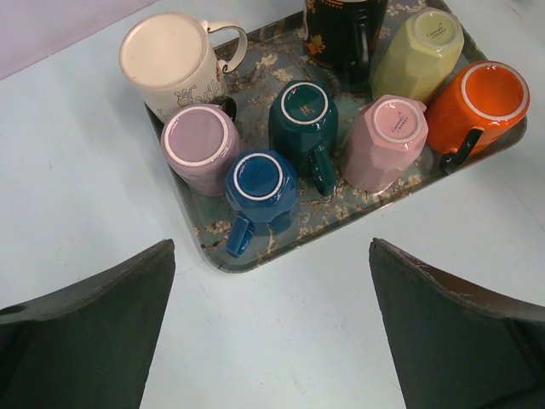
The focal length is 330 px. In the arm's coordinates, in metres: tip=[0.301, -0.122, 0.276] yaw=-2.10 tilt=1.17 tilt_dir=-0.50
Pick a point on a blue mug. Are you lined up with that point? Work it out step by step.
Blue mug: pixel (261, 191)
Spot straight below the gripper: (288, 282)
Offset right in the picture ≈ -0.020 m
Offset up in the picture ≈ 0.078 m
Picture right, in the arm's axes = (cos(yaw), sin(yaw)) = (cos(-2.10), sin(-2.10)) = (-0.505, -0.863)
Picture up, in the arm's axes = (-sin(yaw), cos(yaw)) = (0.863, -0.505)
Move = offset right × picture right + offset up × picture up = -0.020 × (-0.505, -0.863) + 0.078 × (0.863, -0.505) = (0.077, -0.022) m
Target = tip + move = (0.301, -0.122) + (0.077, -0.022) = (0.378, -0.144) m
Distance to move = √(0.077² + (-0.022)²) = 0.080 m
Lined up (within 0.02 m)? 0.080 ≥ 0.02, so no
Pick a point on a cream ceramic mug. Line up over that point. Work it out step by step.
Cream ceramic mug: pixel (169, 61)
Spot straight below the gripper: (288, 282)
Offset right in the picture ≈ -0.121 m
Offset up in the picture ≈ 0.226 m
Picture right, in the arm's axes = (cos(yaw), sin(yaw)) = (cos(-2.10), sin(-2.10)) = (-0.505, -0.863)
Picture up, in the arm's axes = (-sin(yaw), cos(yaw)) = (0.863, -0.505)
Move = offset right × picture right + offset up × picture up = -0.121 × (-0.505, -0.863) + 0.226 × (0.863, -0.505) = (0.256, -0.010) m
Target = tip + move = (0.301, -0.122) + (0.256, -0.010) = (0.557, -0.132) m
Distance to move = √(0.256² + (-0.010)²) = 0.256 m
Lined up before the move (within 0.02 m)? 0.256 ≥ 0.02, so no
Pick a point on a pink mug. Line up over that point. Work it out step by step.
Pink mug: pixel (388, 132)
Spot straight below the gripper: (288, 282)
Offset right in the picture ≈ 0.103 m
Offset up in the picture ≈ 0.135 m
Picture right, in the arm's axes = (cos(yaw), sin(yaw)) = (cos(-2.10), sin(-2.10)) = (-0.505, -0.863)
Picture up, in the arm's axes = (-sin(yaw), cos(yaw)) = (0.863, -0.505)
Move = offset right × picture right + offset up × picture up = 0.103 × (-0.505, -0.863) + 0.135 × (0.863, -0.505) = (0.064, -0.157) m
Target = tip + move = (0.301, -0.122) + (0.064, -0.157) = (0.365, -0.279) m
Distance to move = √(0.064² + (-0.157)²) = 0.170 m
Lined up before the move (within 0.02 m)? 0.170 ≥ 0.02, so no
